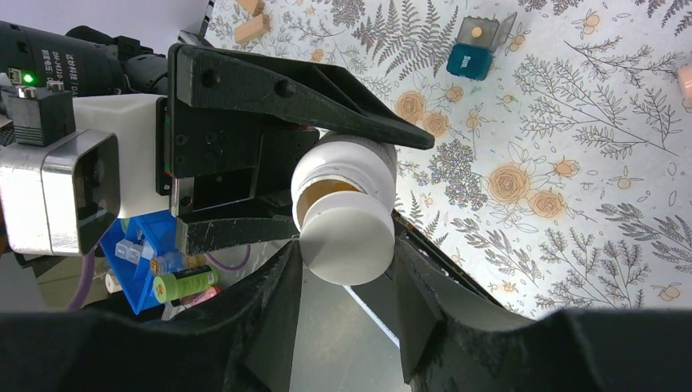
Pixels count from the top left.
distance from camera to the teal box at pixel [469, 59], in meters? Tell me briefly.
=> Along the camera's viewing axis, the teal box at pixel [469, 59] is 0.362 metres out.
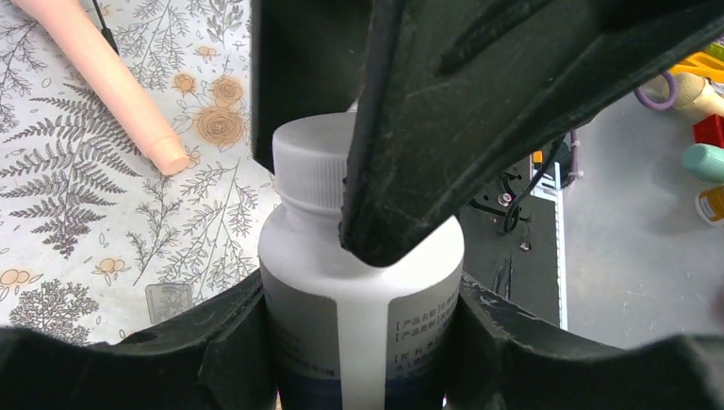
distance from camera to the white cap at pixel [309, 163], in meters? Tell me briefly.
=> Along the camera's viewing axis, the white cap at pixel [309, 163] is 0.077 metres out.
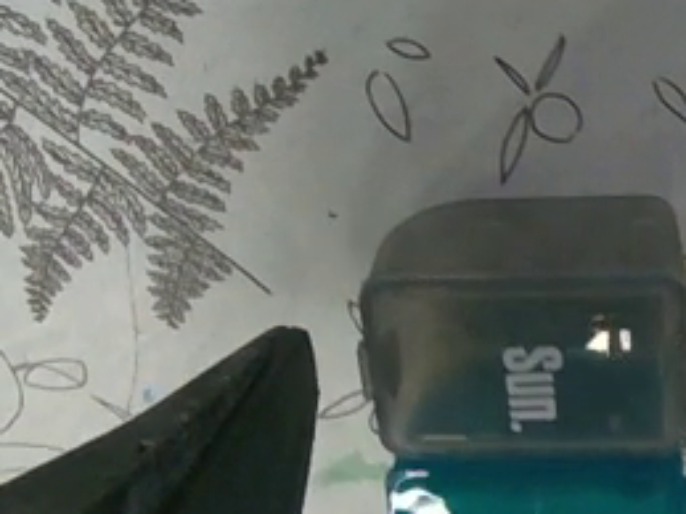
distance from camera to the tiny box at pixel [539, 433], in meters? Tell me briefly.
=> Along the camera's viewing axis, the tiny box at pixel [539, 433] is 0.140 metres out.
